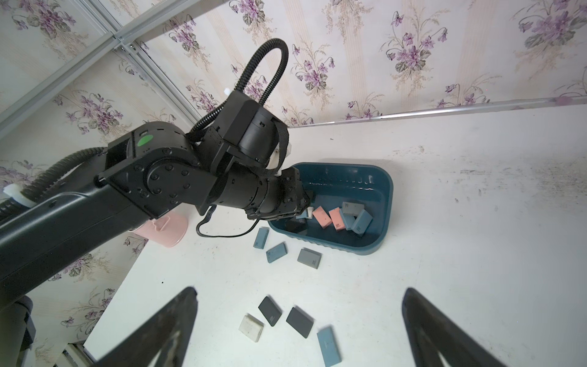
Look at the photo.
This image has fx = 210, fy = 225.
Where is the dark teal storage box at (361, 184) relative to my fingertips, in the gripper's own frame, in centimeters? right by 14.3 centimeters, down by 11.8 centimeters, forward by 34.3 centimeters
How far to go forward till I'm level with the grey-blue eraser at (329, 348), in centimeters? 12.0 centimeters
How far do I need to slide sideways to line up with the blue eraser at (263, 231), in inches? left by 3.1 inches
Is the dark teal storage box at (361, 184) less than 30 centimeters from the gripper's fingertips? no
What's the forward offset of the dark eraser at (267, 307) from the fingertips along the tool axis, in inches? 7.6 inches
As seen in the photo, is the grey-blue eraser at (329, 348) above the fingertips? no
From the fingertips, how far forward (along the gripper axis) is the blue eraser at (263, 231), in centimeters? 33.0 centimeters
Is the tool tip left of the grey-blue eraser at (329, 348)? yes
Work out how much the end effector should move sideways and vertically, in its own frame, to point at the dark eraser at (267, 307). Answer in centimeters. left by 5.5 centimeters, down by 29.2 centimeters
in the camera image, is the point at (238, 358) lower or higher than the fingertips lower
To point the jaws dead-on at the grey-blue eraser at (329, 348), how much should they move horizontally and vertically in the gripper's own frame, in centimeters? right by 5.2 centimeters, down by 27.8 centimeters
